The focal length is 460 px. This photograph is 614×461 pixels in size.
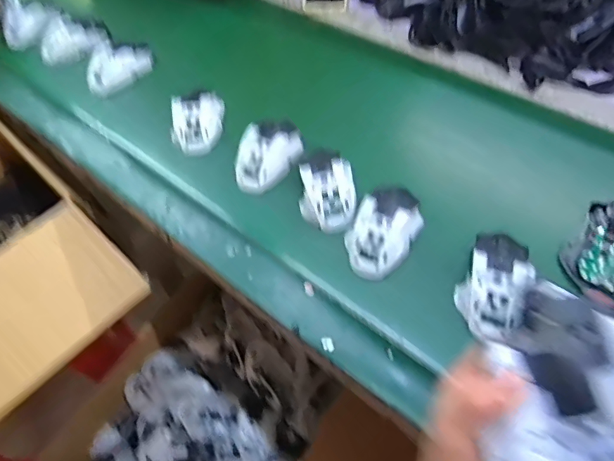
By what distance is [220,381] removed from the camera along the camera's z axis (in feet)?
2.822

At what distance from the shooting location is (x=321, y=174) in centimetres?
53.4

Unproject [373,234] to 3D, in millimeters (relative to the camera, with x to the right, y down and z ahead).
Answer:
(73, 3, 495)

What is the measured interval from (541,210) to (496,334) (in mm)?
270

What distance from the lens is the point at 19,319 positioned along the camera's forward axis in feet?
2.061

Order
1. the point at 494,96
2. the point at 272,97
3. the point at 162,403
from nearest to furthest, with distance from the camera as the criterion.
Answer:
the point at 494,96 → the point at 272,97 → the point at 162,403

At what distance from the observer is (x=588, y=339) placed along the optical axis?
25.4 cm

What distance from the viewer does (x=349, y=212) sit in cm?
52.9

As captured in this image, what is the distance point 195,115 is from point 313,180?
0.205 m

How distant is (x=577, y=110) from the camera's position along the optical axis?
0.591m

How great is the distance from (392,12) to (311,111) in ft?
0.719

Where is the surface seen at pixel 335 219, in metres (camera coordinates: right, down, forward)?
(0.033, -0.015, 0.527)

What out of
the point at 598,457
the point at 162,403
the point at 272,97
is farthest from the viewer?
the point at 162,403

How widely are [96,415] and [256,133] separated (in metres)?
0.620

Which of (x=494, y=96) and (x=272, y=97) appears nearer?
(x=494, y=96)

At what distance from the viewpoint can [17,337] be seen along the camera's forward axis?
61.6 cm

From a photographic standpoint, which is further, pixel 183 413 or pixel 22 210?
pixel 22 210

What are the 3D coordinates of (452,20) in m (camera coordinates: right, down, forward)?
(0.232, -0.336, 0.695)

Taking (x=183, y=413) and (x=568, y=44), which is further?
(x=183, y=413)

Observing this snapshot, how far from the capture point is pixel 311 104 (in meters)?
0.742

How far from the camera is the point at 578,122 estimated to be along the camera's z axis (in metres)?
0.580

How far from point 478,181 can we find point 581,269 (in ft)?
0.744

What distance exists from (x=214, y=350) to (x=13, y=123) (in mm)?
506
